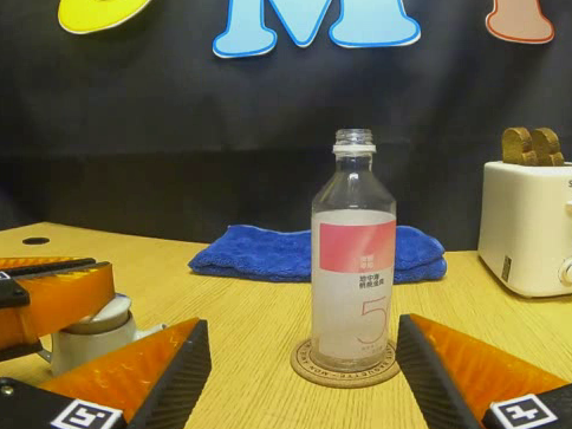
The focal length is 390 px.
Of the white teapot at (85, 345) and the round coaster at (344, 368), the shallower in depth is the white teapot.
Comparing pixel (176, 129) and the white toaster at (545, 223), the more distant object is pixel (176, 129).
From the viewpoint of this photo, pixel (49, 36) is 64 centimetres away.
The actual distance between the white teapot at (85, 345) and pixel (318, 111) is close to 51 centimetres.
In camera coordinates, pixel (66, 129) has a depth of 68 centimetres.
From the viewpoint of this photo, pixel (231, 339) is 34 centimetres away.
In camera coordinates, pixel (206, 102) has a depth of 61 centimetres.
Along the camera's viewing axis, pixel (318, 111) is 59 centimetres out.
